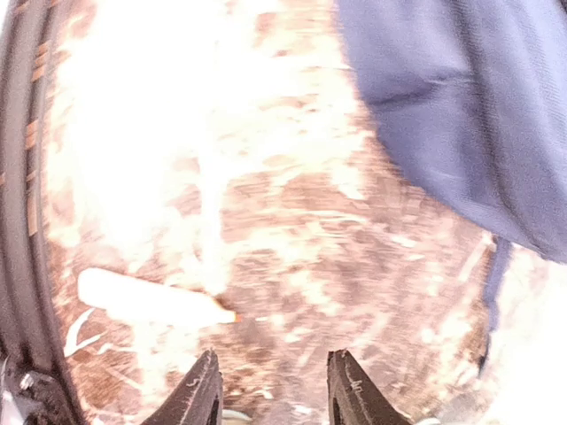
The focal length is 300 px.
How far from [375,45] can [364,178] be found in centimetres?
8.0

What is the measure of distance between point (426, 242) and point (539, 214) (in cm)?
11.7

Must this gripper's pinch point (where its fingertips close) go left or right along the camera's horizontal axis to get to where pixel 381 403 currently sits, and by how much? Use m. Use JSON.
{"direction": "right", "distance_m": 0.026}

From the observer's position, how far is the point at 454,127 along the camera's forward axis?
11.9cm

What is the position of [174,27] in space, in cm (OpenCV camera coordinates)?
(-5.8, -10.7, 14.6)

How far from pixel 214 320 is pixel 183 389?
0.112 metres

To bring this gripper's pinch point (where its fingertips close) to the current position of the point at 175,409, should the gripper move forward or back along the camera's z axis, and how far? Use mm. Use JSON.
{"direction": "back", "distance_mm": 33}

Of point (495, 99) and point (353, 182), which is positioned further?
point (353, 182)

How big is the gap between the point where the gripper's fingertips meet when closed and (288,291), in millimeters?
99

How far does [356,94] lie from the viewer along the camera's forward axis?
169 mm

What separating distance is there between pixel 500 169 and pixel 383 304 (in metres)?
0.137

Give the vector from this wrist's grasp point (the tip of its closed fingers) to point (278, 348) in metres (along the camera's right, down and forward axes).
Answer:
(0.002, 0.045, 0.109)

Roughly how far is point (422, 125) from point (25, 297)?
28.4cm

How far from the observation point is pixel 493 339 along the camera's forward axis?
24.1 centimetres

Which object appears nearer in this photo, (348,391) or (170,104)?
(348,391)

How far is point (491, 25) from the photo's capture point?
74 millimetres

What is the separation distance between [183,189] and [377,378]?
0.217 meters

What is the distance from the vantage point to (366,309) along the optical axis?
0.205m

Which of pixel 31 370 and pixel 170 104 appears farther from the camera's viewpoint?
pixel 31 370

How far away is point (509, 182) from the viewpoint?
0.094 m

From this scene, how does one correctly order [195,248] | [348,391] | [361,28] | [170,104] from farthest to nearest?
1. [195,248]
2. [170,104]
3. [361,28]
4. [348,391]

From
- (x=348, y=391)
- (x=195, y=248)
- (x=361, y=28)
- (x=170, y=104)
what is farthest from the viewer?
(x=195, y=248)

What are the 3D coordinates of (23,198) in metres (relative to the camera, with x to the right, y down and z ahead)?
(-0.168, -0.009, 0.154)

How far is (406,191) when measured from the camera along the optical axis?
18.8 centimetres

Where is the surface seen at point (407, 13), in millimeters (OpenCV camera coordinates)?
(59, -89, 106)

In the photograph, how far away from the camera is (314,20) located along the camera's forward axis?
0.509 feet

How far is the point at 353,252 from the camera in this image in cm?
19.2
